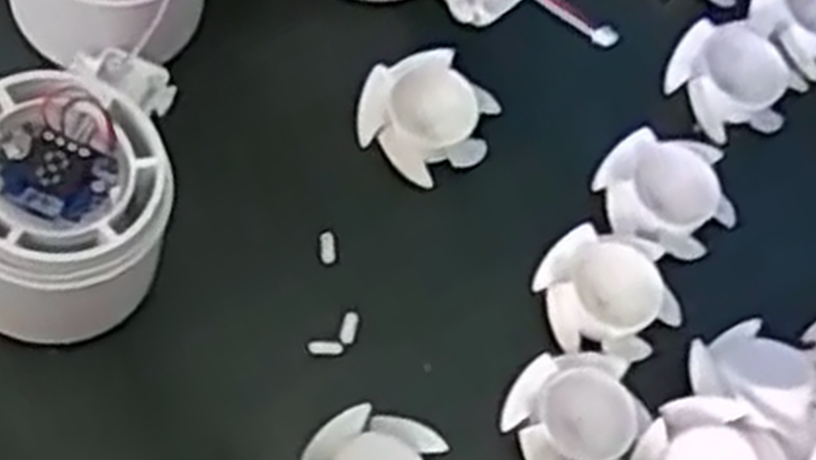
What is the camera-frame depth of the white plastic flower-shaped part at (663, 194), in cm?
37.6
